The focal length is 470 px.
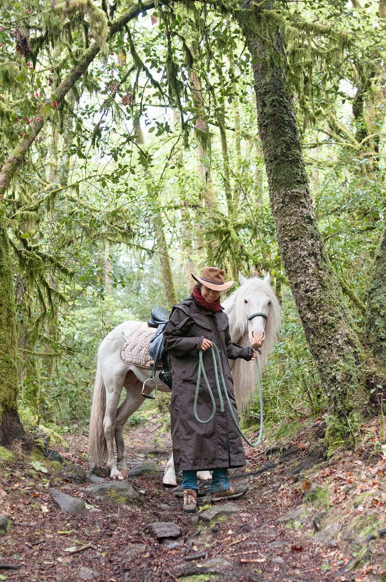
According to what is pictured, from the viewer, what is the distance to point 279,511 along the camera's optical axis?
3.92 metres

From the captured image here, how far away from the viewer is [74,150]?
6027 millimetres

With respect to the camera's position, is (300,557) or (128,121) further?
(128,121)

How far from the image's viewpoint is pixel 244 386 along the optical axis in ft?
18.6

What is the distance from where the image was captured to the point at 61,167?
30.6ft

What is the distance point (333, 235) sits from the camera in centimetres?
660

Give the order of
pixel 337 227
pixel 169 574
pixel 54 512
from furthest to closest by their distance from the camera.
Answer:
1. pixel 337 227
2. pixel 54 512
3. pixel 169 574

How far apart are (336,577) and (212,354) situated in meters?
2.35

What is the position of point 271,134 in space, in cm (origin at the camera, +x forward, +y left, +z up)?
(521, -87, 174)

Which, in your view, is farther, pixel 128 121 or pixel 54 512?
pixel 128 121

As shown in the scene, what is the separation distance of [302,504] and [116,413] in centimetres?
329

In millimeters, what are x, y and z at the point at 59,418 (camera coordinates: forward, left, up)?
(10234, 2909, -2782)

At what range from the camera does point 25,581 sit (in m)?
2.70

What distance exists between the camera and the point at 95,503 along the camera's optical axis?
4.45 m

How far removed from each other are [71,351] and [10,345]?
10.7 feet

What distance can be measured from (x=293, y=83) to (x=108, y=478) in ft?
17.4

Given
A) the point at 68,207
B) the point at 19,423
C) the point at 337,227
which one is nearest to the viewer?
the point at 19,423

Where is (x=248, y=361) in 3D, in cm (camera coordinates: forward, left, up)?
(552, -65, -83)

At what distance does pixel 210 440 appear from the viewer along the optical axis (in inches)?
175

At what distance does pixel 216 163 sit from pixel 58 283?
4150 millimetres

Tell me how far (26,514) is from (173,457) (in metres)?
1.39

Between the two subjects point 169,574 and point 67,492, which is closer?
point 169,574

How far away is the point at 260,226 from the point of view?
869 cm
